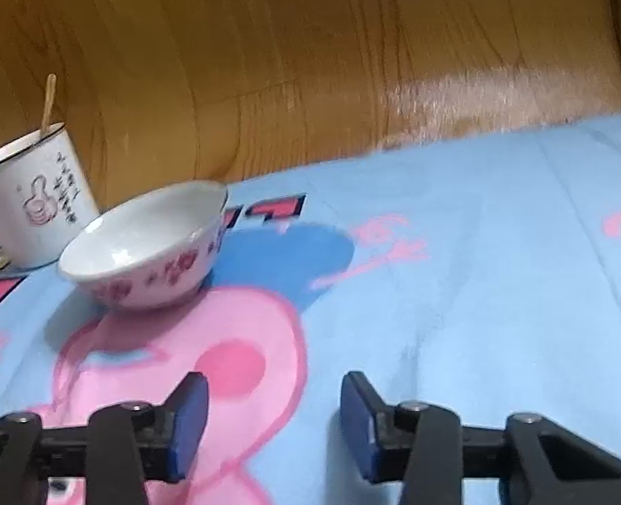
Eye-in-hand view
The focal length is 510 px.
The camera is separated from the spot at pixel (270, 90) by 40.1 cm.
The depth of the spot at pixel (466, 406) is 15.2 cm.
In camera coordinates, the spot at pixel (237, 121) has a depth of 40.4 cm.
